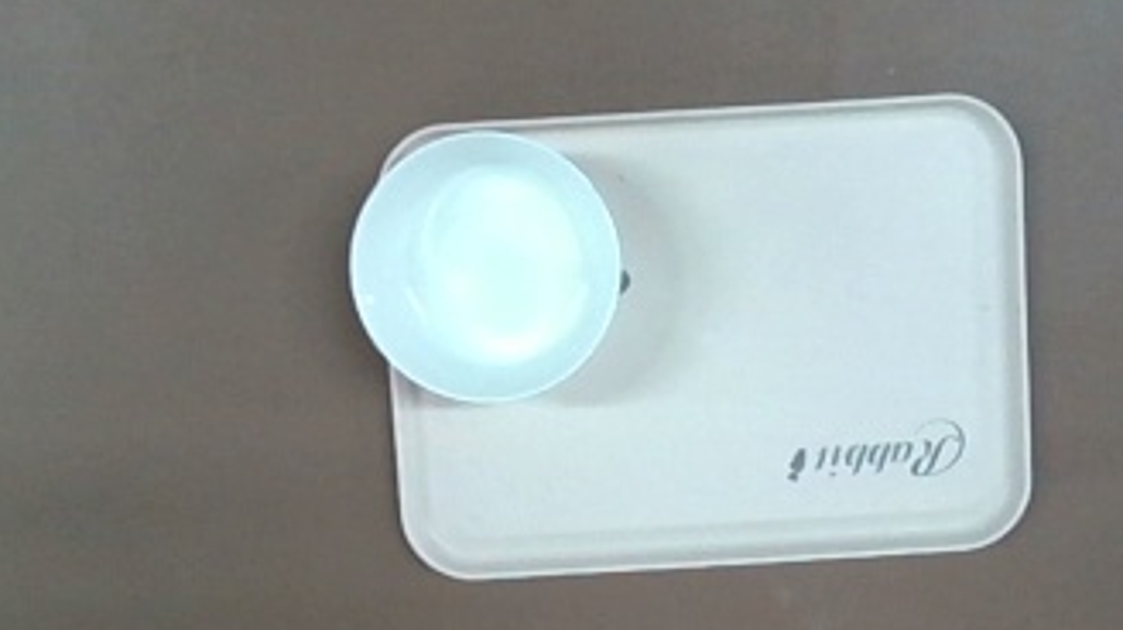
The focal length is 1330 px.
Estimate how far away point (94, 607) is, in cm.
65.5
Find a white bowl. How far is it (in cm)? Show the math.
Position in the image: (481, 251)
Edge pixels: (364, 207), (606, 328)
Apparent size = √((606 - 364)² + (328 - 207)²) = 271 px
Real size ≈ 12.1 cm
Distance from the camera = focal length × real size / apparent size = 1330 × 12.1 / 271 = 59.4 cm
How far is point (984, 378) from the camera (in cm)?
64.3
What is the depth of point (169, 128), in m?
0.634
